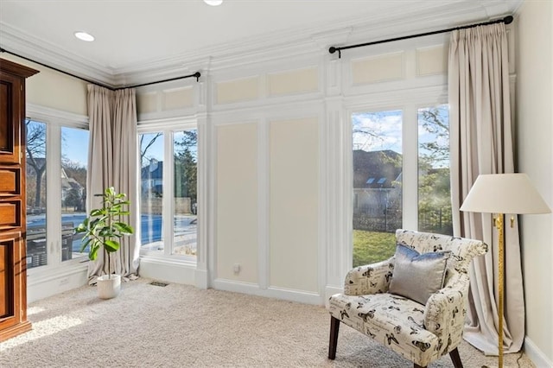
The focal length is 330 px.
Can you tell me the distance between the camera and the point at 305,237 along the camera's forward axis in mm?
3557

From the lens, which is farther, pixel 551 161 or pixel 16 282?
pixel 16 282

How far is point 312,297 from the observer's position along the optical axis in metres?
3.48

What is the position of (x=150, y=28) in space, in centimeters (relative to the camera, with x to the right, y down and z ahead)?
(-126, -156, 335)

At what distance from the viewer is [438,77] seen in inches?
120

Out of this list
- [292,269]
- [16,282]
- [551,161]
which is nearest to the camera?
[551,161]

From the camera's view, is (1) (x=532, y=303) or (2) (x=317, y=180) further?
(2) (x=317, y=180)

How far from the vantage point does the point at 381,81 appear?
3.26 metres

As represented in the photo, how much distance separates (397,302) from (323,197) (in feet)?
4.57

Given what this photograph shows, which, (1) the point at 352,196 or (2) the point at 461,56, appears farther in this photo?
(1) the point at 352,196

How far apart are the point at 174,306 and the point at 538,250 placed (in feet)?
10.5

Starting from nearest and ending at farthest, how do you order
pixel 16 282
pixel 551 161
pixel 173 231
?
pixel 551 161, pixel 16 282, pixel 173 231

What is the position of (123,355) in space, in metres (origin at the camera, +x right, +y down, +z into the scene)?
(-1.13, 1.26, 2.46)

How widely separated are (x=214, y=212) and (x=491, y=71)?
3085 millimetres

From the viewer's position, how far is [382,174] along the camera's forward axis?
11.0 ft

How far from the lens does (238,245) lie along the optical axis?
12.8ft

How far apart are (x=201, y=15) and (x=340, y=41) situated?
1359 mm

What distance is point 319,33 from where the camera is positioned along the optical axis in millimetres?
3361

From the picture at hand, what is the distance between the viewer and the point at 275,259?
371 centimetres

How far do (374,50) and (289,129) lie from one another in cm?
115

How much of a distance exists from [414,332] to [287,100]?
2.55 metres

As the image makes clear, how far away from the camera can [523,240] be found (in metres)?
2.61

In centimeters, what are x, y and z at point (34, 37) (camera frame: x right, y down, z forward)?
(-251, -152, 347)
